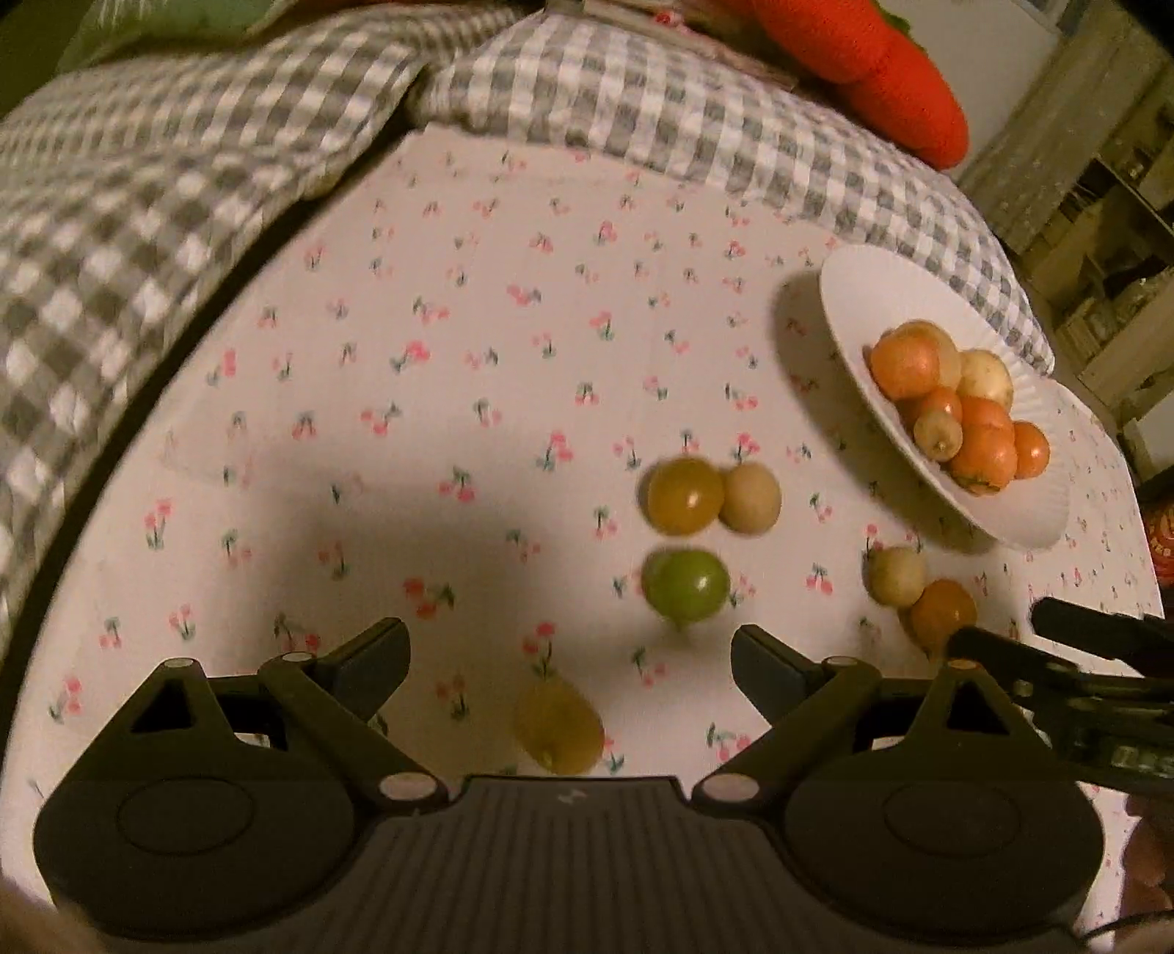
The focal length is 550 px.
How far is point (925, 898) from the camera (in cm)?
3.6
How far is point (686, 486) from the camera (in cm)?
19.7
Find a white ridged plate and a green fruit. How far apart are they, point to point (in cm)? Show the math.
White ridged plate: pixel (874, 289), depth ≈ 28.2 cm
Green fruit: pixel (687, 584), depth ≈ 18.0 cm
Gap in the image plane ≈ 21.8 cm
Depth gap = 28.2 - 18.0 = 10.2 cm
Straight-line distance = √(gap in the image plane² + depth gap²) = √(21.8² + 10.2²) = 24.1 cm
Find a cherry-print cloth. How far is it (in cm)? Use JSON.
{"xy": [425, 422], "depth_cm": 21.2}
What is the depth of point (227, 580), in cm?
16.5
